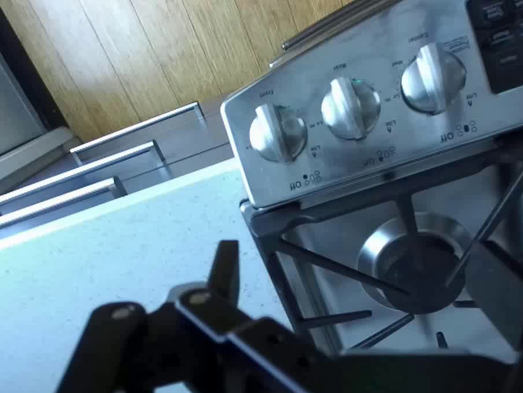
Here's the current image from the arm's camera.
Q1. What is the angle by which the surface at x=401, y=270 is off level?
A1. 14 deg.

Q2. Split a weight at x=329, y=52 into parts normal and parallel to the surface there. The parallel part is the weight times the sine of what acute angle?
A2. 20 deg.

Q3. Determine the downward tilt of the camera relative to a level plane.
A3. 66 deg.

